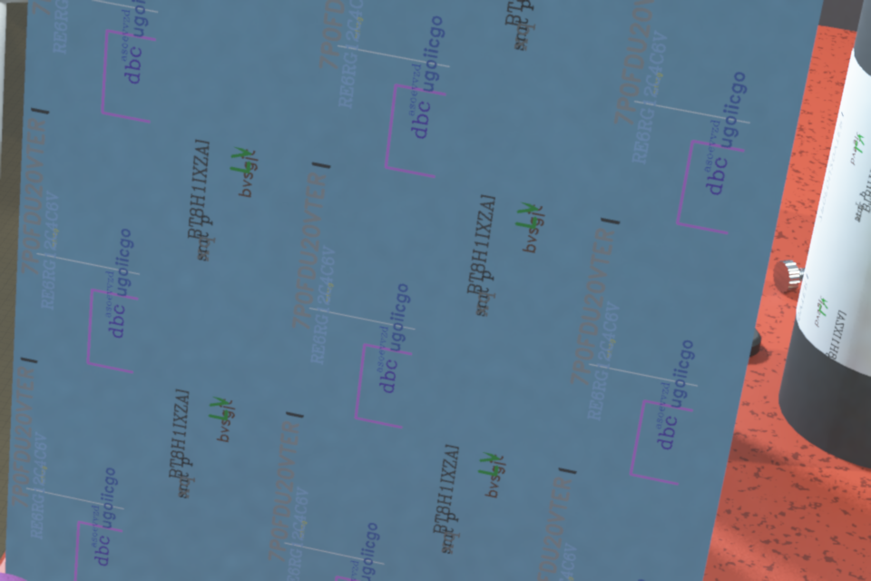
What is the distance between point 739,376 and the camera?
62.1 cm

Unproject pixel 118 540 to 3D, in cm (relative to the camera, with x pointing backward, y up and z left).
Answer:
(-68.3, -7.0, 8.9)

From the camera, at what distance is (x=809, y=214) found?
1156 mm

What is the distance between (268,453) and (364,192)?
85 mm

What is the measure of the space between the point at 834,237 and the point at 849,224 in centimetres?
1.2

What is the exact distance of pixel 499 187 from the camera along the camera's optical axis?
610mm

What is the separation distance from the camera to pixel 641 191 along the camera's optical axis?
60.3 cm

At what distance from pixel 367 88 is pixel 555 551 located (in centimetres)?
14.0

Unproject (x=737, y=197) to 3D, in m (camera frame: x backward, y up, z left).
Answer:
(-0.599, 0.023, -0.074)

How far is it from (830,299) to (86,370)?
379 mm

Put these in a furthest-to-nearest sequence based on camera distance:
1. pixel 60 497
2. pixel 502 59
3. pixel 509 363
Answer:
1. pixel 60 497
2. pixel 509 363
3. pixel 502 59

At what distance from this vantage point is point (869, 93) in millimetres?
907

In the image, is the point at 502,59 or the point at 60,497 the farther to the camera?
the point at 60,497

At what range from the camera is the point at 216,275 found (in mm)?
638

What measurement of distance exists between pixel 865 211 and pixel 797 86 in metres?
0.346

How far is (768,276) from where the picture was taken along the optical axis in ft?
3.591

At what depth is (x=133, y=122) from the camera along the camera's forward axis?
0.622 meters

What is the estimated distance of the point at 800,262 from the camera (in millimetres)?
1110

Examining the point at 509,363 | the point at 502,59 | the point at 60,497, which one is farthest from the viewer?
the point at 60,497

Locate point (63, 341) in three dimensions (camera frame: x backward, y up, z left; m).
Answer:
(-0.656, -0.014, 0.100)

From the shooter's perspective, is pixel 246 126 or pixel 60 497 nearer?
pixel 246 126

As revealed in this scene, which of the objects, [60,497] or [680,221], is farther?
[60,497]

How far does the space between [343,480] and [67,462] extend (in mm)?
79
